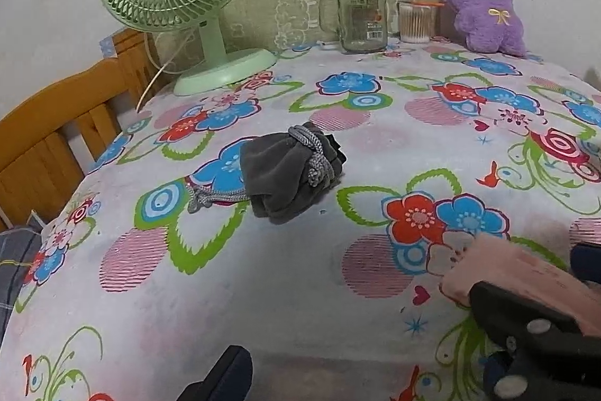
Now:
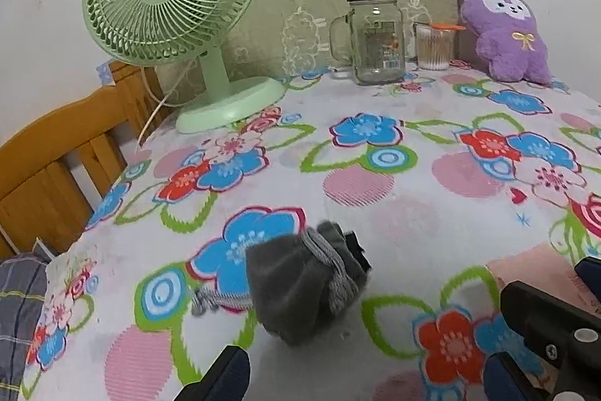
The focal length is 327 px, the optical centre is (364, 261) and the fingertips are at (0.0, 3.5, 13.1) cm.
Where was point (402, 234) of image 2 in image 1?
[375, 148]
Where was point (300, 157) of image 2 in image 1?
[289, 102]
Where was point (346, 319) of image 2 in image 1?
[323, 201]
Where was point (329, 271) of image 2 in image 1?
[309, 151]
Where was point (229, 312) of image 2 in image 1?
[222, 206]
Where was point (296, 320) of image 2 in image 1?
[280, 188]
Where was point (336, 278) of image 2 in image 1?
[315, 157]
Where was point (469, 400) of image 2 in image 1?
[433, 256]
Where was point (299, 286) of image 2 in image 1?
[284, 162]
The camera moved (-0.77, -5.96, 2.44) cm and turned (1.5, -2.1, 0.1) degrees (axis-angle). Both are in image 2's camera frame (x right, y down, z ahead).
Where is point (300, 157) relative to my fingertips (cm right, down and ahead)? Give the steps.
In image 1: (289, 102)
Lens distortion: too large to triangulate
Estimated depth ≈ 28.4 cm
Right of the camera ≈ -5.9 cm
Down from the camera ≈ -9.6 cm
Offset = (right, down, depth) − fingertips = (-5.9, -9.6, 28.4) − (0.0, 3.5, 13.1) = (-5.9, -13.1, 15.3) cm
Is that point where the fingertips would close? no
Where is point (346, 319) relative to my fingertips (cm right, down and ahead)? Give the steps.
In image 1: (323, 201)
Lens distortion: small
Without the rotation = (323, 201) rotated by (-1.5, 2.1, -0.1) degrees = (335, 210)
Disparity in y = 210 − 319 = -109 px
Pixels from centre = 210 − 261 = -51 px
Depth = (focal length × move down − pixels from centre × move ahead) / disparity = (327 × (-5.96) − (-51) × 2.44) / (-109) = (-1948.92 − (-124.44)) / (-109) = -1824.48 / (-109) = 16.7 cm
Right of the camera = (x − centre x) × depth / focal length = (346 − 364) × 16.7 / 327 = -0.9 cm
Down from the camera = (y − centre y) × depth / focal length = (319 − 261) × 16.7 / 327 = 3.0 cm
Offset = (right, down, depth) − fingertips = (-0.9, 3.0, 16.7) − (0.0, 3.5, 13.1) = (-0.9, -0.5, 3.6) cm
Is that point where the fingertips would close? no
